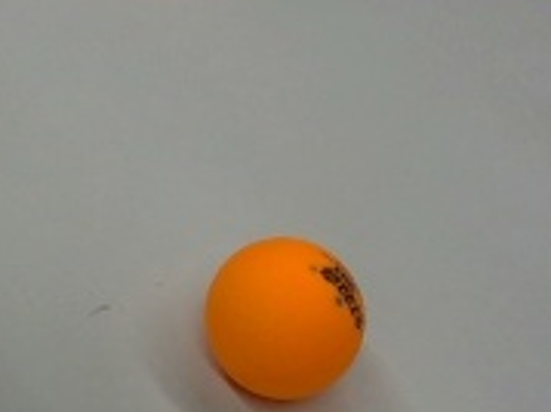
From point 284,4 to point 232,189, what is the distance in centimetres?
14.8

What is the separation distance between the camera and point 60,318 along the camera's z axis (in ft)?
0.57

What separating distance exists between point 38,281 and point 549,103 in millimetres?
262

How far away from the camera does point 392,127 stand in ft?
0.94

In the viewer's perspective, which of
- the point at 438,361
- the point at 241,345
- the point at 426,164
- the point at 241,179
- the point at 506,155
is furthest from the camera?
the point at 506,155

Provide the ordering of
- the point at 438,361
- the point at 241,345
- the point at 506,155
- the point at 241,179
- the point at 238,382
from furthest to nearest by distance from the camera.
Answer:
the point at 506,155, the point at 241,179, the point at 438,361, the point at 238,382, the point at 241,345

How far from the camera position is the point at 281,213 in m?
0.23

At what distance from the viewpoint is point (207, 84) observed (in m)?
0.27

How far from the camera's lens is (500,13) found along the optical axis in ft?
1.32

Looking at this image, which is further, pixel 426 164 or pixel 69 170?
pixel 426 164

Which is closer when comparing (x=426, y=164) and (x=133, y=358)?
(x=133, y=358)

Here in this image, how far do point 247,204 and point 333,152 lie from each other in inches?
2.03

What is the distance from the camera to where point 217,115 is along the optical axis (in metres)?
0.26

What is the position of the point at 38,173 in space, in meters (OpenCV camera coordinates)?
(-0.077, -0.010, 0.210)

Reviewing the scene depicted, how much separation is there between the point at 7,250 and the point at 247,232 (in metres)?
0.08

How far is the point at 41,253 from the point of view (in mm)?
188

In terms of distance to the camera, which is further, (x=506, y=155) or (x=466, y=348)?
(x=506, y=155)

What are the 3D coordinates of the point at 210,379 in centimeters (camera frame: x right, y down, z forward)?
(-1.7, 4.6, 17.6)

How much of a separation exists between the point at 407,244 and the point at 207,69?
11.1 cm

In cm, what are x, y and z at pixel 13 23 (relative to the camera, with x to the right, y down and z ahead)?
(-10.9, -7.6, 26.6)

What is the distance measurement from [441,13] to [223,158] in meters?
0.20

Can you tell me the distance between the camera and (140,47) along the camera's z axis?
0.28 metres

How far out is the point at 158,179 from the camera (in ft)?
0.73
